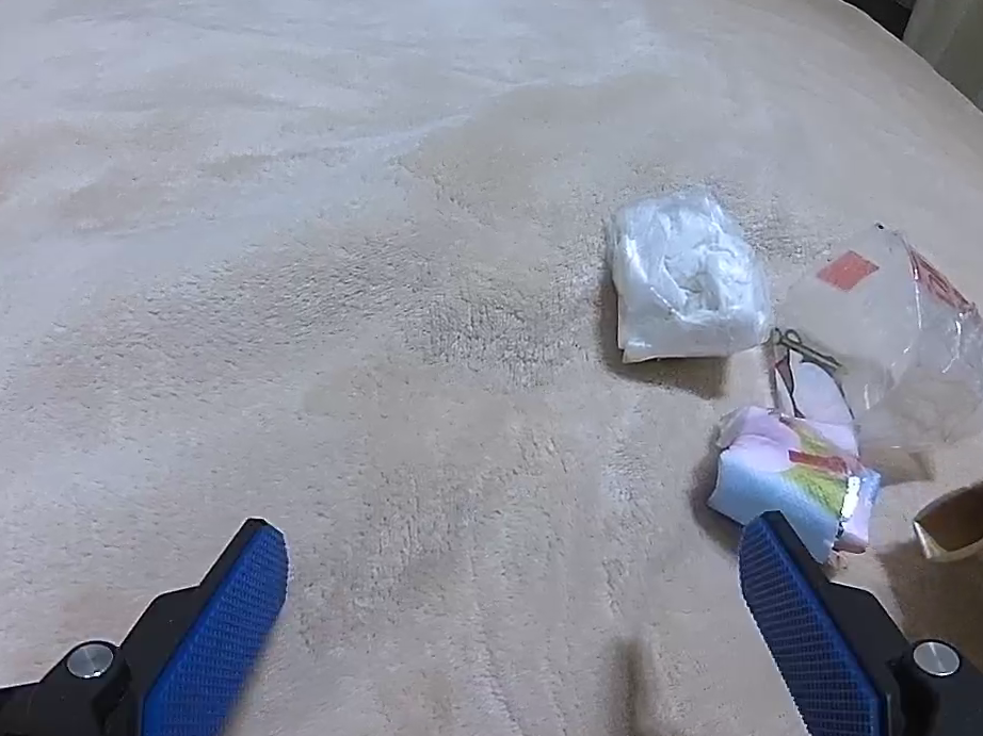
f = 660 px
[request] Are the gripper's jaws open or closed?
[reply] The gripper's jaws are open.
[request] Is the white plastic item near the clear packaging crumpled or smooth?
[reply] The white plastic item is crumpled.
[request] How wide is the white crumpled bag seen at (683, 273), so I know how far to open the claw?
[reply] 4.8 centimetres.
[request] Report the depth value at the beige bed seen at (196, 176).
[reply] 19.7 centimetres.
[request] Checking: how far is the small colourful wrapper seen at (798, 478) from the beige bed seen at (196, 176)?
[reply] 20.7 centimetres.
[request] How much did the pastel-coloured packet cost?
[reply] I can't tell the packet's price from the photo.
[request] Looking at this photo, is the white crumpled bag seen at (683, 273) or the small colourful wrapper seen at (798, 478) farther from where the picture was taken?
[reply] The white crumpled bag.
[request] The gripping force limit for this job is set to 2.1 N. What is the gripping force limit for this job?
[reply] The gripping force limit is 2.1 N.
